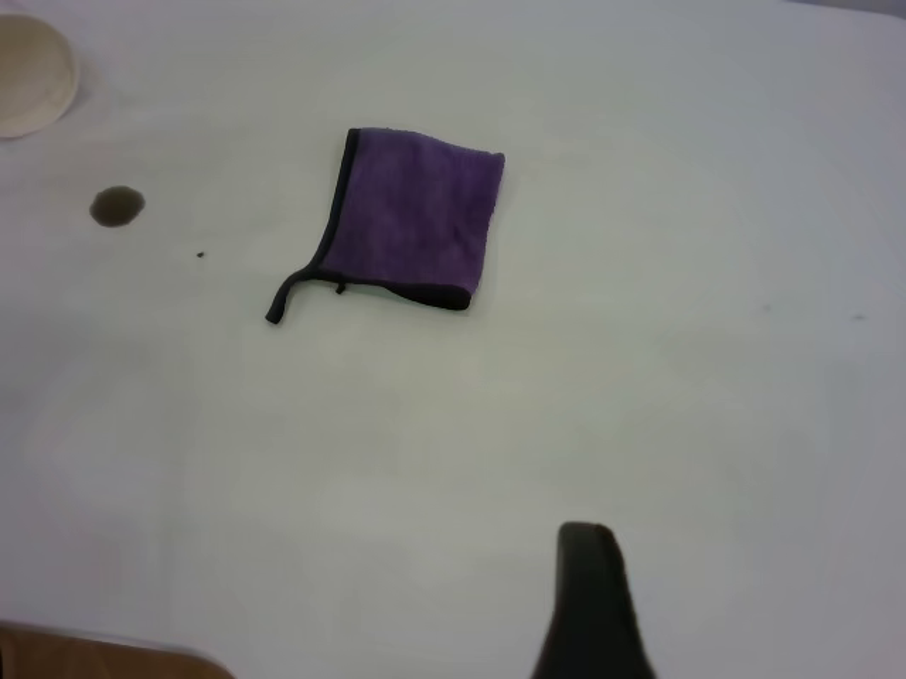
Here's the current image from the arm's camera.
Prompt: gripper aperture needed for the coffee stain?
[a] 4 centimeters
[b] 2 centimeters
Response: a

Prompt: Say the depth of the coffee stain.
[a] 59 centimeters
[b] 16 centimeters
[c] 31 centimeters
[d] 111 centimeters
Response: a

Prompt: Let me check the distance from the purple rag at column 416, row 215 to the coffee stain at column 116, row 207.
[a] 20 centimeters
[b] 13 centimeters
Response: a

